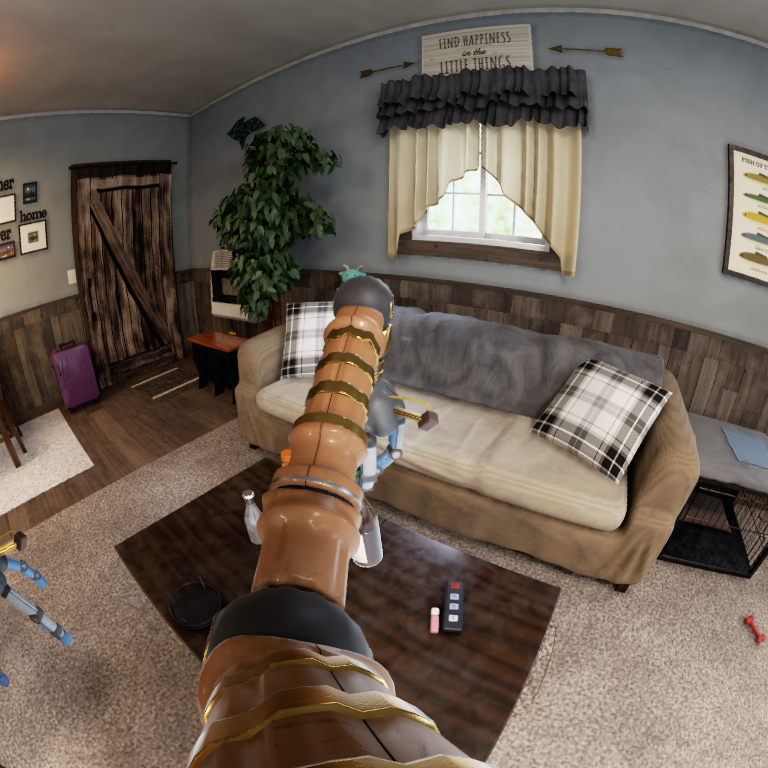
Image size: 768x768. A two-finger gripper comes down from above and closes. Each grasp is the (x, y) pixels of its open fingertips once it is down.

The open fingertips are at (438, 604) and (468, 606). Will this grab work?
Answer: Yes

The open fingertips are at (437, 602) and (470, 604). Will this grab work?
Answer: Yes

